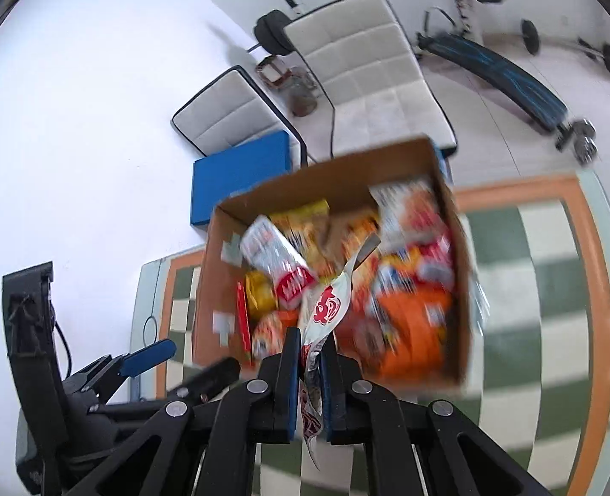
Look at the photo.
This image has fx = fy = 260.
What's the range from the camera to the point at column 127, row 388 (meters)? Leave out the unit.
0.604
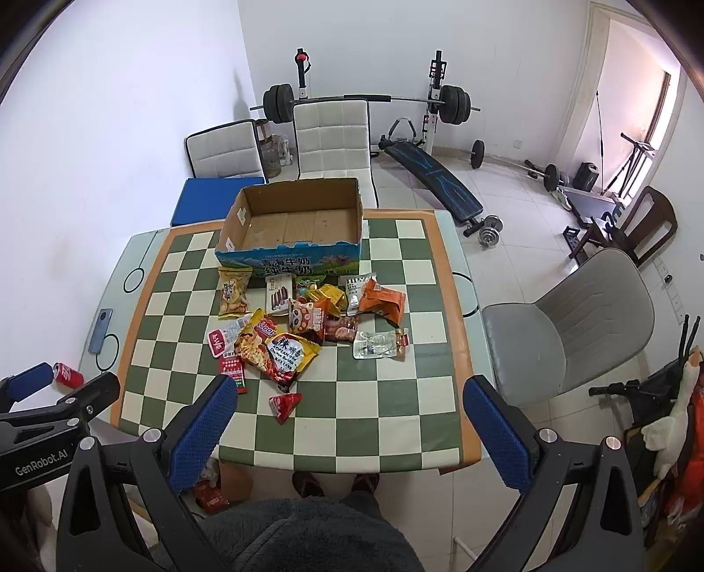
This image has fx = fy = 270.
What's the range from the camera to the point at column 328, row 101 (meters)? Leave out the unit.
1.049
